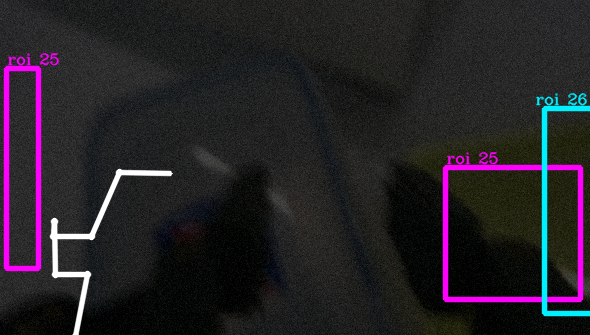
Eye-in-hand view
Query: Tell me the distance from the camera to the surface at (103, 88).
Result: approximately 285 mm
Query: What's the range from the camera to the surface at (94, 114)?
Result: approximately 276 mm
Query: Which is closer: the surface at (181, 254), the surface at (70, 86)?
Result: the surface at (181, 254)
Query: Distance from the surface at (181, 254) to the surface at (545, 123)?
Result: approximately 235 mm
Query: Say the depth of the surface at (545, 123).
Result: approximately 211 mm
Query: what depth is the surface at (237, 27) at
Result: approximately 271 mm
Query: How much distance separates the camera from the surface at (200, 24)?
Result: approximately 290 mm
